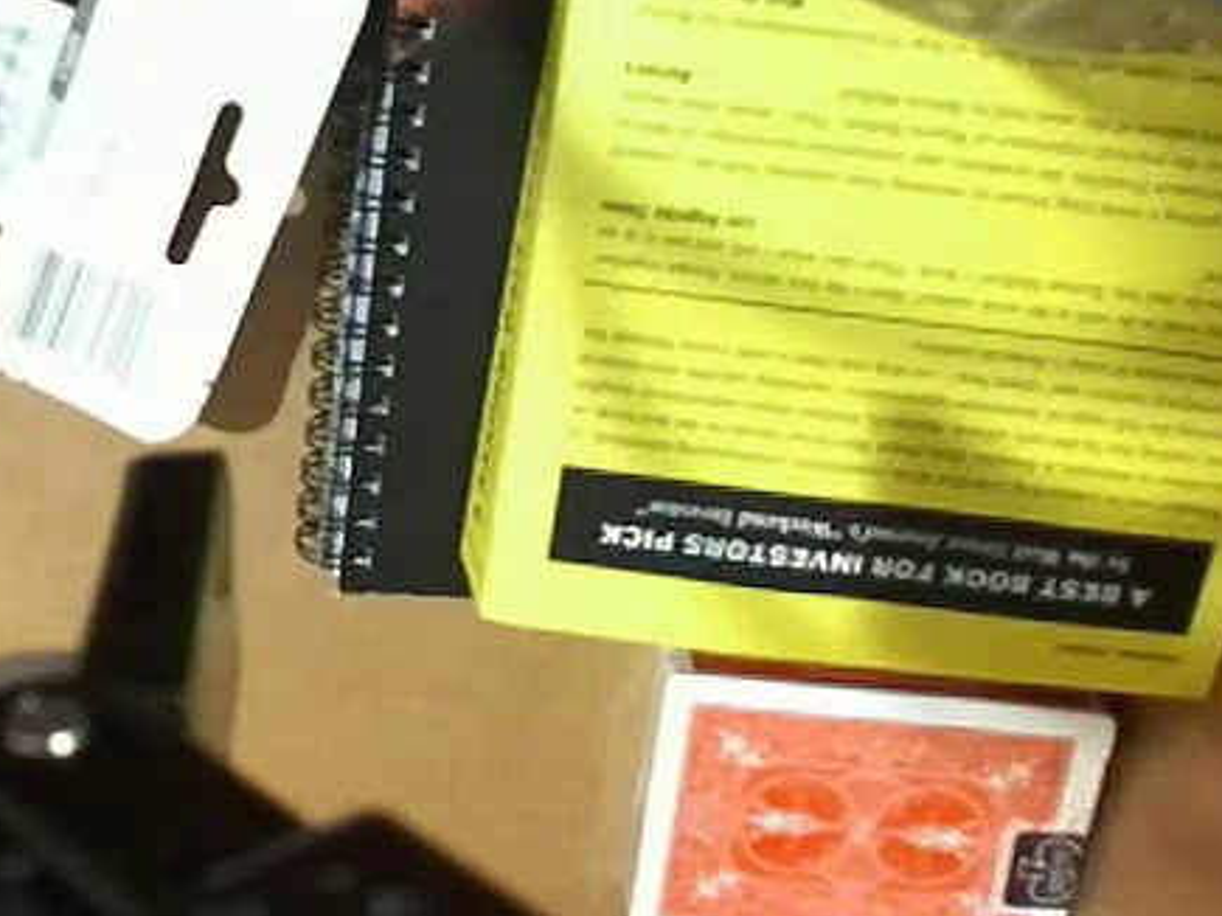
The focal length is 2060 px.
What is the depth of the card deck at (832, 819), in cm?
43.0
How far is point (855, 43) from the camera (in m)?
0.345
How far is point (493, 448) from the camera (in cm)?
38.8
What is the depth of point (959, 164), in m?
0.352
